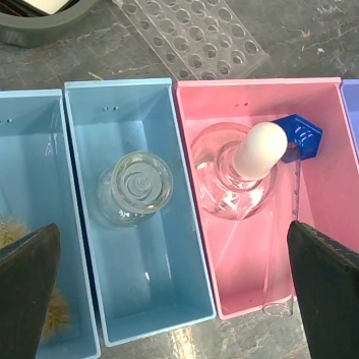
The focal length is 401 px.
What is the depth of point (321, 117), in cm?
35.4
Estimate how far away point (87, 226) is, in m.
0.247
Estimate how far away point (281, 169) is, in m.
0.378
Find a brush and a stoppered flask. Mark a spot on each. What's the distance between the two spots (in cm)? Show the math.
Brush: at (7, 233), depth: about 27.5 cm
Stoppered flask: at (243, 166), depth: about 27.5 cm
Gap in the image plane: about 16.9 cm
Depth gap = 27.5 - 27.5 = 0.0 cm
Distance = sqrt(gap in the image plane^2 + depth gap^2) = sqrt(16.9^2 + 0.0^2) = 16.9 cm
